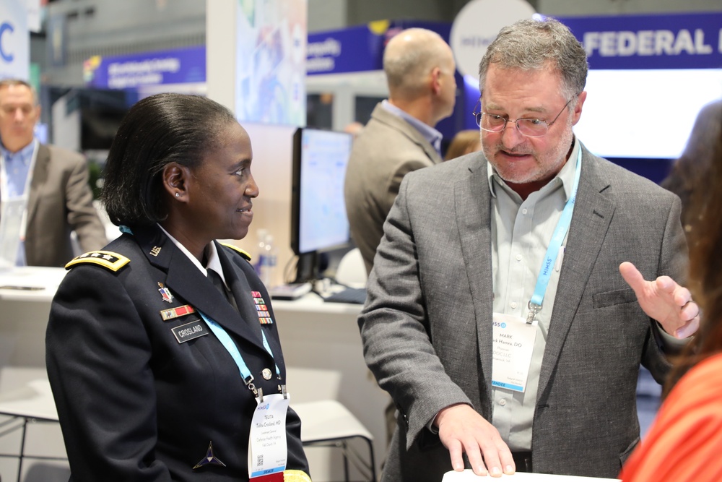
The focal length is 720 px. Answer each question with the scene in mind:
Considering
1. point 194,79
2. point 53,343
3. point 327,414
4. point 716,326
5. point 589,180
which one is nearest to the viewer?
point 716,326

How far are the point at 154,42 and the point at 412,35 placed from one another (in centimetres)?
1090

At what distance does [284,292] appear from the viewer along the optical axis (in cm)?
305

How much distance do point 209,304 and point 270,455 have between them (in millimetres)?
347

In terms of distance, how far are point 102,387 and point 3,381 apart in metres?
2.18

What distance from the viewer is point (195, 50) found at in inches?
371

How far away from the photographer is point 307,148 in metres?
3.14

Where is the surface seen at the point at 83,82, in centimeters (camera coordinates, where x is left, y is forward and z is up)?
(541, 1397, 308)

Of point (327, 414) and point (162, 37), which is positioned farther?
point (162, 37)

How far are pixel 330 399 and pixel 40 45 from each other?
14.2 meters

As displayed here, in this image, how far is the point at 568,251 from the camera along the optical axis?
154 cm

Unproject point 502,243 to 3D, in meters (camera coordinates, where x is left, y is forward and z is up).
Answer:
(-0.32, 1.61, 0.00)

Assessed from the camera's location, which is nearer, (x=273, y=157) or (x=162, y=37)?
(x=273, y=157)

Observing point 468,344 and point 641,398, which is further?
point 641,398

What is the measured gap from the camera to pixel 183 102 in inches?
58.4

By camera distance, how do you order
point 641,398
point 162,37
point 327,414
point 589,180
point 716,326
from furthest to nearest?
point 162,37 > point 641,398 > point 327,414 > point 589,180 > point 716,326

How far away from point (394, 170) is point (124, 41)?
12125 millimetres

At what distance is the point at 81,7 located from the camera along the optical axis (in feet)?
46.5

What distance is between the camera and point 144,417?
133 cm

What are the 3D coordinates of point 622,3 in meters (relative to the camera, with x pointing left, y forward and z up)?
(-3.31, 9.05, 2.99)

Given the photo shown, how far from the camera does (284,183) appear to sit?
345 centimetres

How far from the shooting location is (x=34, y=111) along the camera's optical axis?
412 cm

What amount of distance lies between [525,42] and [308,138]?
1.73m
